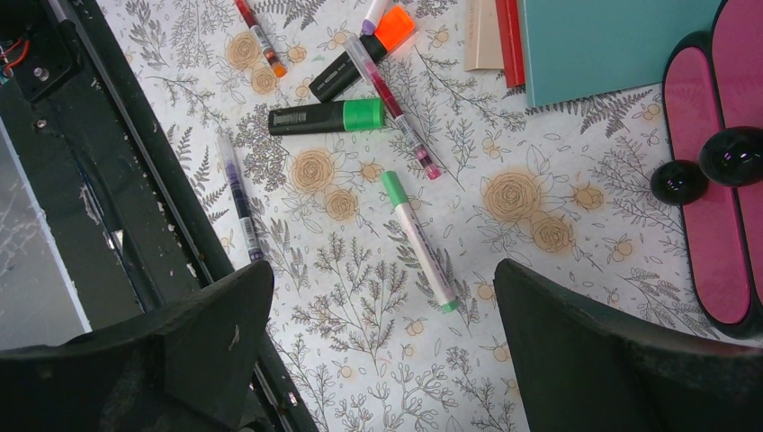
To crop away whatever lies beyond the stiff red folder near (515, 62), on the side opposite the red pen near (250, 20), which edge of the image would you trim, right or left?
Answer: Right
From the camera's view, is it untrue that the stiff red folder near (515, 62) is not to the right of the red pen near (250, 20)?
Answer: Yes
